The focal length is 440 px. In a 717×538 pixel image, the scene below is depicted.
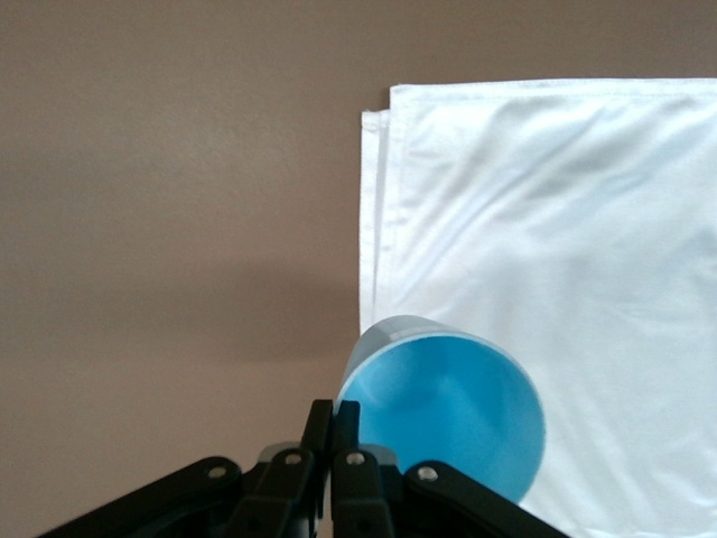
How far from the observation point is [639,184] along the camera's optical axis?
0.938 feet

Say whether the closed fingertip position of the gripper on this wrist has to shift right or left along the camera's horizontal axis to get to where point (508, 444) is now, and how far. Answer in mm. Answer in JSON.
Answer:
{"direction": "right", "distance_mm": 70}

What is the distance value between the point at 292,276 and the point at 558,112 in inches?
8.14

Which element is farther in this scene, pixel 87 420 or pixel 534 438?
pixel 87 420

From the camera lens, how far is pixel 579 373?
32.3 cm

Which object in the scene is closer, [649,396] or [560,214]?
[560,214]

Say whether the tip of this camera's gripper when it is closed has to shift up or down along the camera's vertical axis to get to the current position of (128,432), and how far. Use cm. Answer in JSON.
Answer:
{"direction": "down", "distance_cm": 6.6}

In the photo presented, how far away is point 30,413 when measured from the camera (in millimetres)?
346

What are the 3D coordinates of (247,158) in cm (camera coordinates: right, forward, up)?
(-7.7, 29.2, 7.7)

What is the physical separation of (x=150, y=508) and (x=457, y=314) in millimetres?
248

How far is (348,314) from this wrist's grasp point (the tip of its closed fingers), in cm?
15.6

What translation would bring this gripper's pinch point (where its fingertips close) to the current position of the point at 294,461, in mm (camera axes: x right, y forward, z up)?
(-8, -48, 12)

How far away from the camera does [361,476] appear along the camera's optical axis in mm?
109

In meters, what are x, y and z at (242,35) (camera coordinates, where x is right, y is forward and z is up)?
(-0.076, 0.273, 0.151)

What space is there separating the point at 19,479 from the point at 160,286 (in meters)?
0.22

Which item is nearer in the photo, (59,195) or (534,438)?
(534,438)

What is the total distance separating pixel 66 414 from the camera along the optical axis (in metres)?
0.34

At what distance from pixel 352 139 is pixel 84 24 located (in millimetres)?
184

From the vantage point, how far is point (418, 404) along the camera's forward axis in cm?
23.0

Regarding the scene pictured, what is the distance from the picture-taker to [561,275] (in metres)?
0.30

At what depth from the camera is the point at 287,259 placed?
308 millimetres

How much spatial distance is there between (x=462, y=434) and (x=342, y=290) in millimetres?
140

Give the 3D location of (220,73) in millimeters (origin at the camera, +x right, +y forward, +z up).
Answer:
(-92, 279, 129)

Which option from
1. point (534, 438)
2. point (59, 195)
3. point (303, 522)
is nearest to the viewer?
point (303, 522)

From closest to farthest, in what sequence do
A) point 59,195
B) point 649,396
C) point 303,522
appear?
point 303,522 → point 59,195 → point 649,396

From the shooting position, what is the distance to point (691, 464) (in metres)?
0.34

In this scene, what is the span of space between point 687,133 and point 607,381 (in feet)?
0.59
